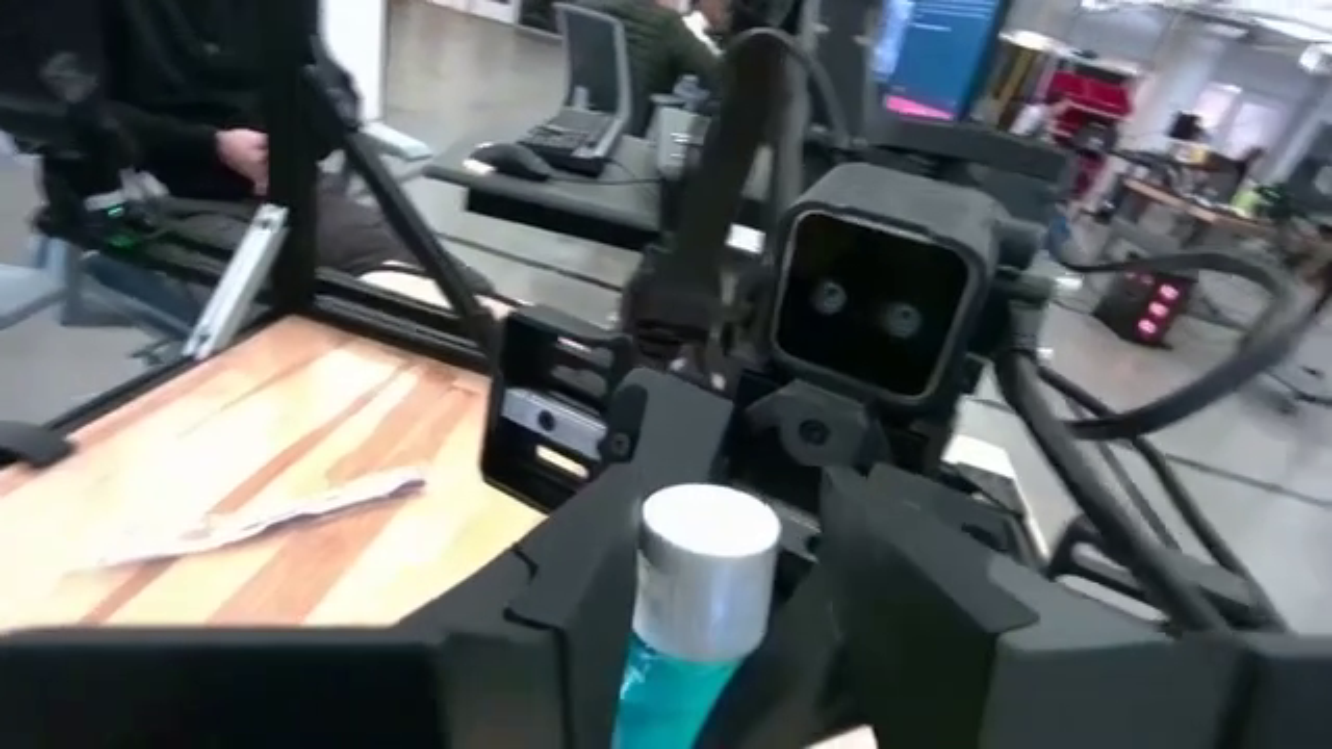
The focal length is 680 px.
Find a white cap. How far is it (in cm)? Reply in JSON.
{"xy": [710, 527], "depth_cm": 10.5}
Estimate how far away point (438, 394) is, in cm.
61.2
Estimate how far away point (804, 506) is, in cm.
16.5
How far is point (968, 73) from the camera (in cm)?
76.0
